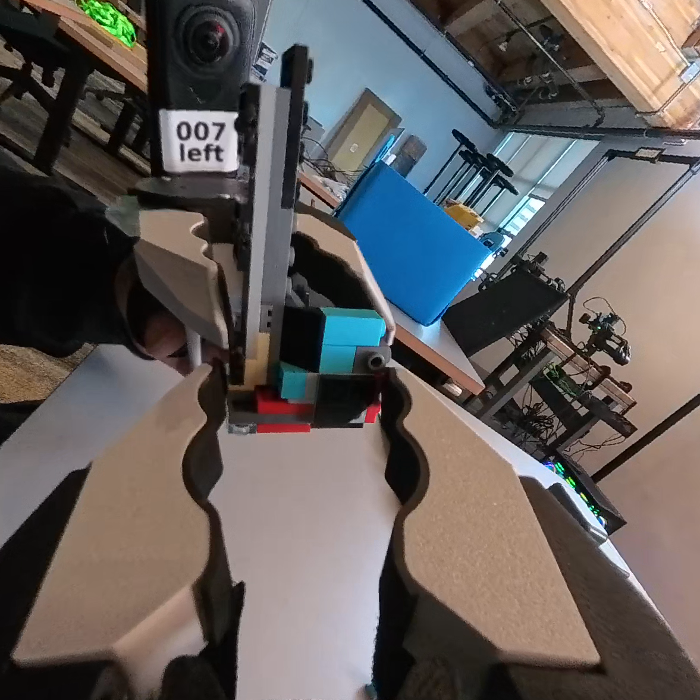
What is the depth value of the spot at 684,288? 3.66 m.
Depth to the spot at 480,596, please. 0.07 m.
For the log: distance between the spot at 578,470 and the spot at 480,596? 2.98 m.
Please determine whether the spot at 610,264 is closer to the camera than the spot at 52,53. No.
What's the distance to the spot at 683,210 from the camera position? 4.11 m.
